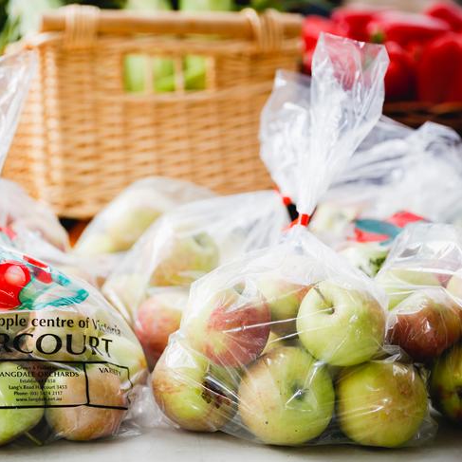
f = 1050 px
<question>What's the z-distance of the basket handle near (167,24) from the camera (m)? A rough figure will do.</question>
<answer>1.21 m</answer>
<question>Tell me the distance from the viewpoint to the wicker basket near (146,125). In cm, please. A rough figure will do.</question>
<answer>127 cm</answer>
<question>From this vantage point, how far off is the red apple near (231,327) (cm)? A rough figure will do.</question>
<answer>81 cm</answer>
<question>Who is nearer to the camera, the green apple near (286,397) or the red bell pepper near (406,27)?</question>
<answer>The green apple</answer>
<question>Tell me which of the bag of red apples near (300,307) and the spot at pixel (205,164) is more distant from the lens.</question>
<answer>The spot at pixel (205,164)</answer>
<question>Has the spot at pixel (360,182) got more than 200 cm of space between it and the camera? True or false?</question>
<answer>False</answer>
